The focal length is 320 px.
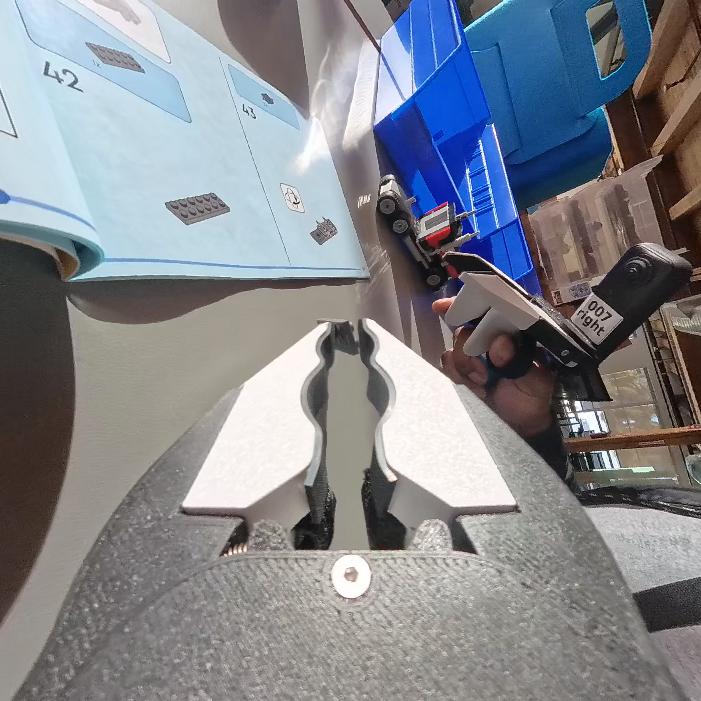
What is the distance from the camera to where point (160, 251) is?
0.115 meters

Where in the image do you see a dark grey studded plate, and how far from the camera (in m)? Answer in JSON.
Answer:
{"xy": [341, 333], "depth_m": 0.148}

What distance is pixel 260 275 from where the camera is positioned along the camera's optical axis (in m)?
0.158

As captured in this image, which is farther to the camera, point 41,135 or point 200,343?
point 200,343

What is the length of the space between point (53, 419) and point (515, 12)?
0.861 m

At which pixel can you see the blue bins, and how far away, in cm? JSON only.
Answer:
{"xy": [456, 112], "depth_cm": 56.6}

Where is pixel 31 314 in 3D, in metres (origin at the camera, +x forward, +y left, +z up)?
(0.086, 0.085, 0.009)

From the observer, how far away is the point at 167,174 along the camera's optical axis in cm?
12.8

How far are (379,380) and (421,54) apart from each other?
418 mm

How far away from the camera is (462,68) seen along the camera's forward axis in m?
0.519

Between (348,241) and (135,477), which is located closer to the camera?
(135,477)

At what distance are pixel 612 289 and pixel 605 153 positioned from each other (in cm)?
47.2

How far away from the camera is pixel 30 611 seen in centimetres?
7.2

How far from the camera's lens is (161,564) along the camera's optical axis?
54 mm

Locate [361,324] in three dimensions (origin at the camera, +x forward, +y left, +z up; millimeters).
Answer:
(133, -4, 11)

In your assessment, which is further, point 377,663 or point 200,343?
point 200,343

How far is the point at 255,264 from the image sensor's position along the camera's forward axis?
157mm

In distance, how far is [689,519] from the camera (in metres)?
0.242

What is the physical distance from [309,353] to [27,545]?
8.4 centimetres
